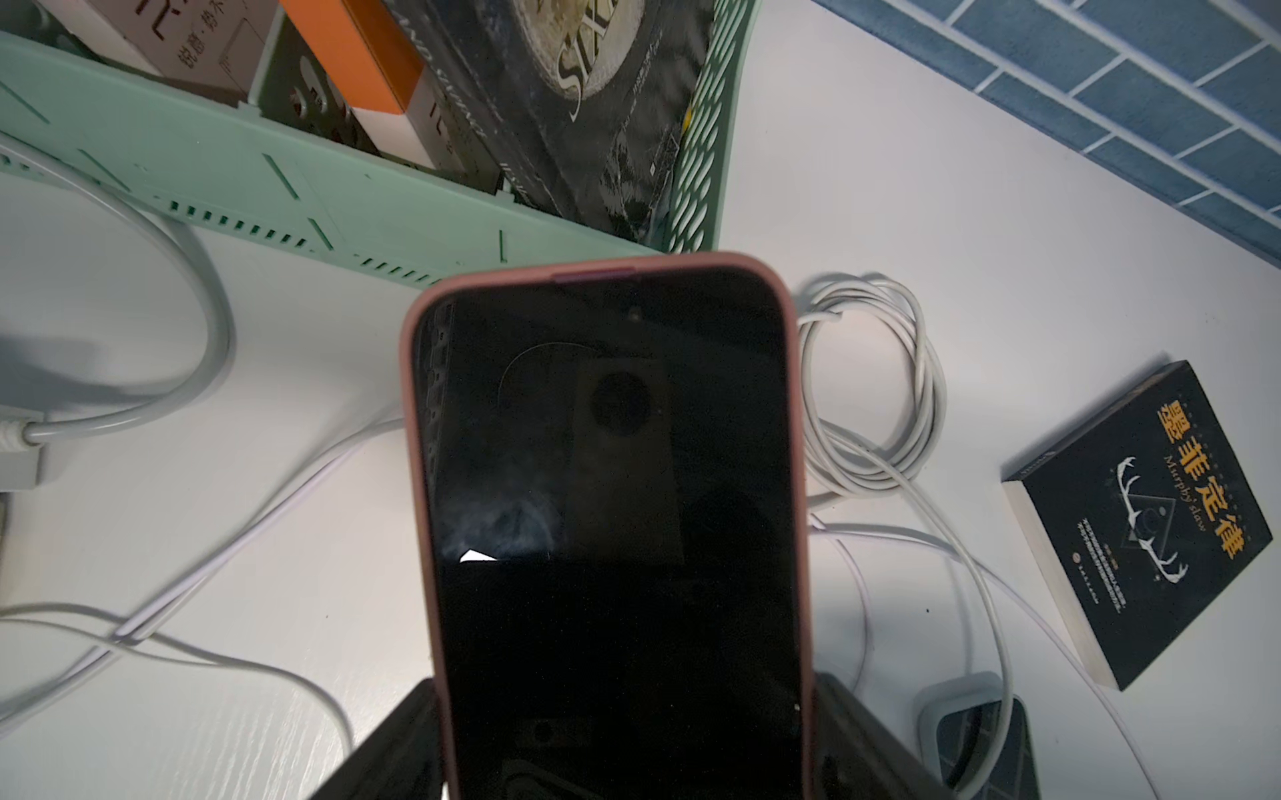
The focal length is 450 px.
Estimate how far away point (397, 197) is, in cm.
16.0
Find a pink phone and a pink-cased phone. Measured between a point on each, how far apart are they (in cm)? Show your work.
Pink phone: pixel (544, 457), depth ≈ 8.0 cm
Pink-cased phone: pixel (624, 268), depth ≈ 7.8 cm
Offset across the image ≈ 3.4 cm
Depth offset = 8.0 - 7.8 = 0.2 cm
Distance = √(offset across the image² + depth offset²) = √(3.4² + 0.2²) = 3.4 cm
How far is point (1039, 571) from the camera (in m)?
0.302
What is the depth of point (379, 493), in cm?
21.3
